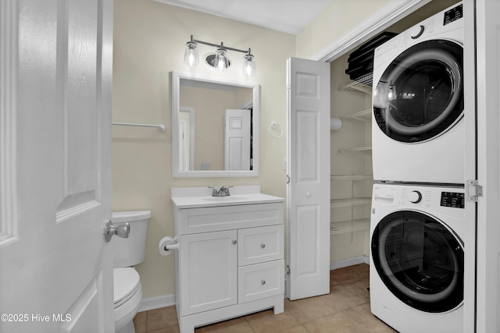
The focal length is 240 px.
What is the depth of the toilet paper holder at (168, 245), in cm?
176.6
